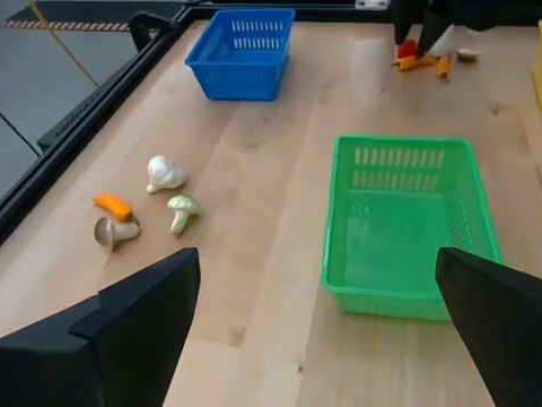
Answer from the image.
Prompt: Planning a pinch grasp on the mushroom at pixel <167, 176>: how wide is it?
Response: ~0.035 metres

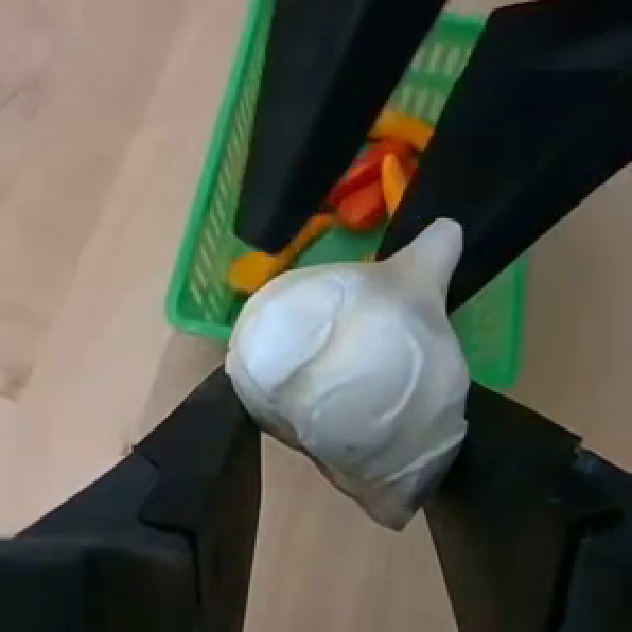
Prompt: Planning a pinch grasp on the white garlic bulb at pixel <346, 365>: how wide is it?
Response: ~0.027 metres

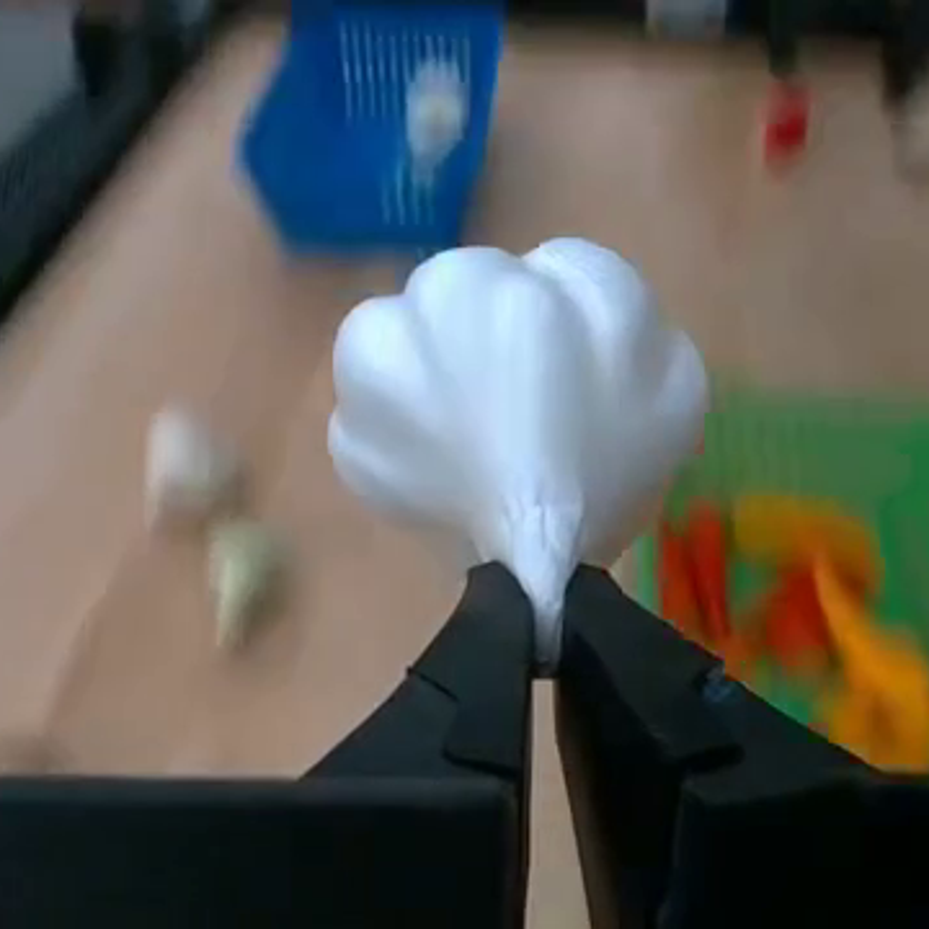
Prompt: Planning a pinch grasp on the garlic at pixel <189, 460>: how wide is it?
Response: ~0.033 metres

